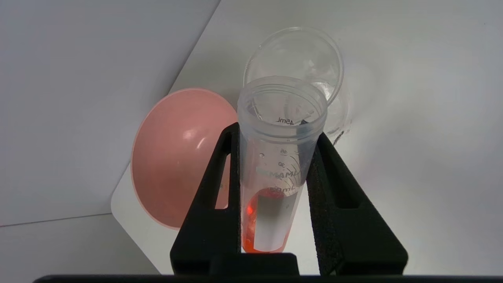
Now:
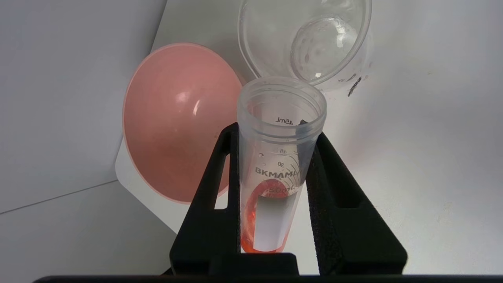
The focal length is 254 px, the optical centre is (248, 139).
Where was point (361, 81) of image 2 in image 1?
[344, 134]
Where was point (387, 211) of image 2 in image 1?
hidden
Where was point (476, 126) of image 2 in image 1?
[440, 177]
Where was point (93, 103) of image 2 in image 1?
[108, 133]
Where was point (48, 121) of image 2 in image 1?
[66, 143]
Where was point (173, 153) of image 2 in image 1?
[172, 185]
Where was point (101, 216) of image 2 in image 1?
[85, 249]
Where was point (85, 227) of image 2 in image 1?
[66, 259]
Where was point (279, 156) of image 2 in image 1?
moved
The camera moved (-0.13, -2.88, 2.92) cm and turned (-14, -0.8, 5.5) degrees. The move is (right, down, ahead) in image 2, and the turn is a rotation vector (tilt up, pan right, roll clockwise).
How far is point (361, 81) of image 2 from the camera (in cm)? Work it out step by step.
Match in image 1: (344, 134)
Lens distortion: small
Corrected for the turn = (344, 134) rotated by (14, 0.8, -5.5) degrees = (348, 60)
Parallax in y = 60 - 81 = -21 px
Pixels from centre = 60 - 139 = -79 px
Depth = (focal length * move down - pixels from centre * move ahead) / parallax = (254 * (-2.88) - (-79) * 2.92) / (-21) = (-731.52 - (-230.68)) / (-21) = -500.84 / (-21) = 23.8 cm
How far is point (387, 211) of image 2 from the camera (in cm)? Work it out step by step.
Match in image 1: hidden, so can't triangulate
Depth ≈ 24.0 cm
